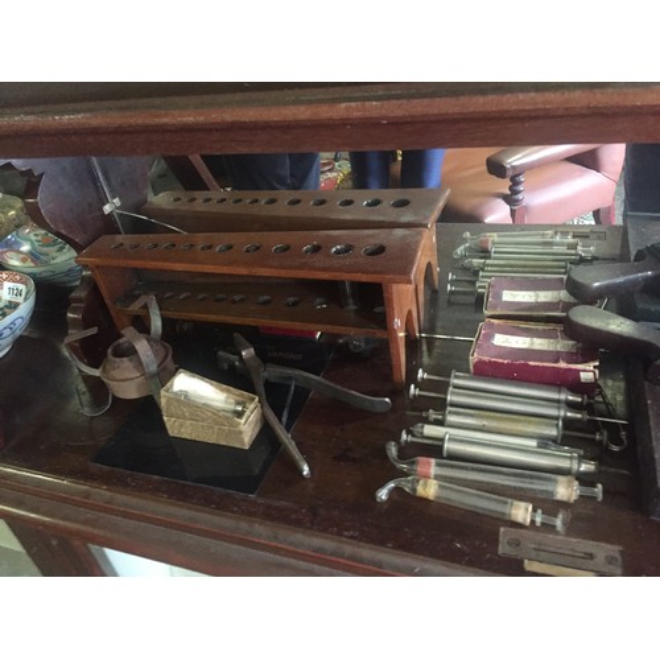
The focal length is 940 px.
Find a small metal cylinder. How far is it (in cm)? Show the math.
Position in the image: (518, 457)
Opposite edges: (442, 446), (597, 467)
Size in the image = sqrt((597 - 442)**2 + (467 - 446)**2) = 156 px
Actual size ~ 11.5 cm
Depth = focal length * actual size / size in the image = 940 * 11.5 / 156 = 69.3 cm
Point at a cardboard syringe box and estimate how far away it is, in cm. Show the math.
Position in the image: (211, 417)
Opposite edges: (161, 407), (262, 425)
Size in the image = sqrt((262 - 161)**2 + (425 - 407)**2) = 103 px
Actual size ~ 8.1 cm
Depth = focal length * actual size / size in the image = 940 * 8.1 / 103 = 73.9 cm
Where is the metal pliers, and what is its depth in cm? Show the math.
Position in the image: (296, 379)
Opposite edges: (217, 355), (386, 411)
Size in the image = sqrt((386 - 217)**2 + (411 - 355)**2) = 178 px
Actual size ~ 14.8 cm
Depth = focal length * actual size / size in the image = 940 * 14.8 / 178 = 78.2 cm
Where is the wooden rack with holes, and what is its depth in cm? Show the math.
Position in the image: (271, 280)
Opposite edges: (78, 259), (416, 291)
Size in the image = sqrt((416 - 78)**2 + (291 - 259)**2) = 340 px
Actual size ~ 28.6 cm
Depth = focal length * actual size / size in the image = 940 * 28.6 / 340 = 79.1 cm
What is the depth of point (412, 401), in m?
0.782
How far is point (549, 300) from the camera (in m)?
0.796
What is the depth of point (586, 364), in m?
0.723
